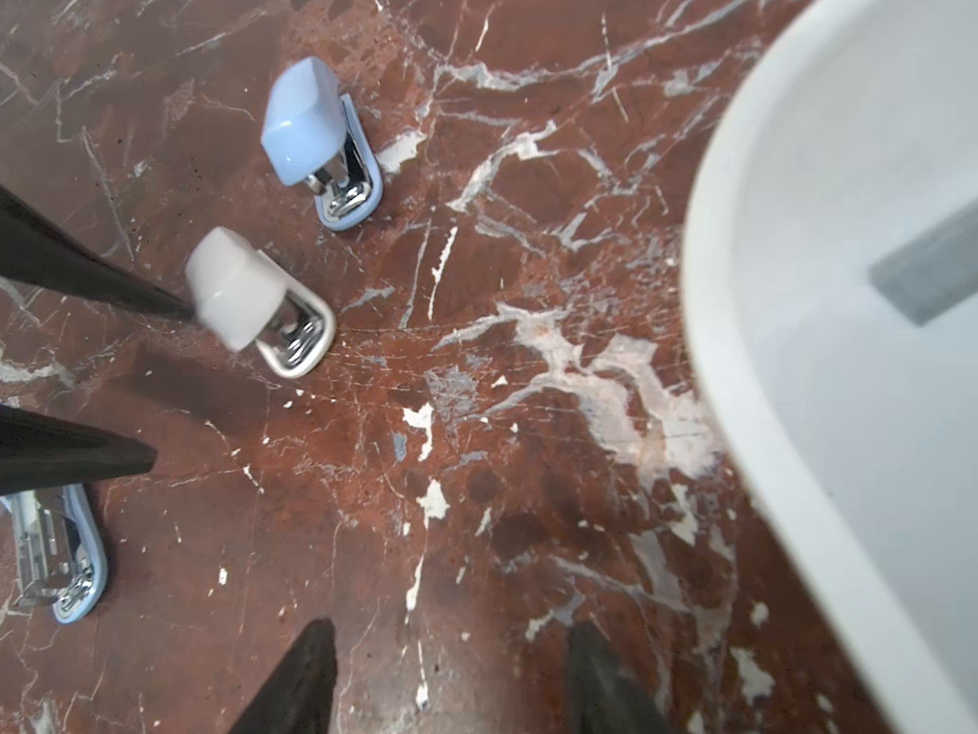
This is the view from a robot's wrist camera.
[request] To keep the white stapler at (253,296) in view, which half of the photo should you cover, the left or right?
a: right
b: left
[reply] a: right
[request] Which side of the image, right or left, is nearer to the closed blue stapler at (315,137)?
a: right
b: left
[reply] b: left
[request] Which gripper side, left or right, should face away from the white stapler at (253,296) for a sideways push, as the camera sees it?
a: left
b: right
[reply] b: right
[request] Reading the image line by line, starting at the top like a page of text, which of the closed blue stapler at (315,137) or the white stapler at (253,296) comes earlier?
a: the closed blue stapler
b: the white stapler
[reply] a: the closed blue stapler
